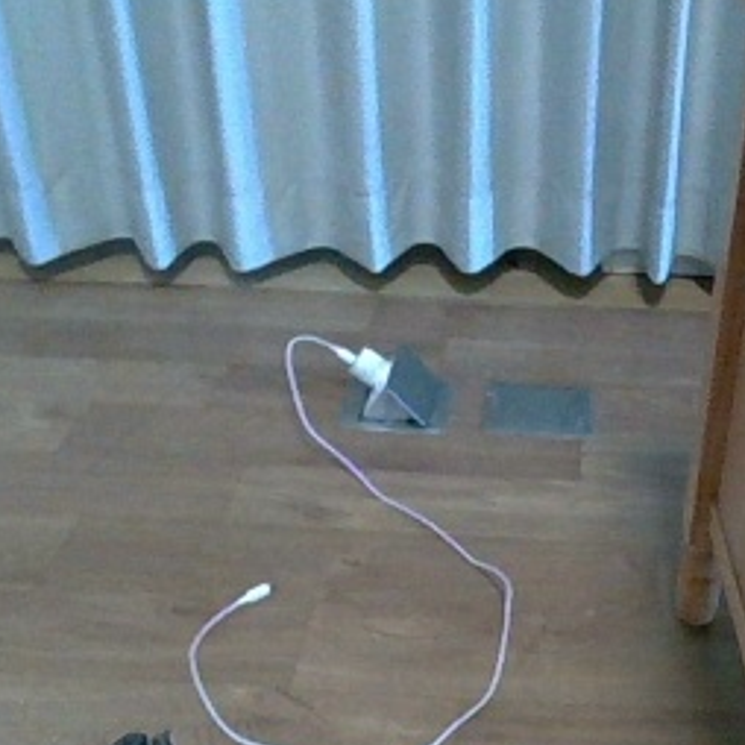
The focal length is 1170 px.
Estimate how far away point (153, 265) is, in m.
1.579
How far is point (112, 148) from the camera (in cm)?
151.8
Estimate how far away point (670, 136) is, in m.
1.499
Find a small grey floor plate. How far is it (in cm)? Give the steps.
Pixel: (538, 412)
Opposite edges: (486, 407), (591, 414)
Size in the image = √((591 - 486)² + (414 - 407)²) = 105 px
Physical size ≈ 12.0 cm
Distance = focal length × physical size / size in the image = 1170 × 12.0 / 105 = 133.7 cm
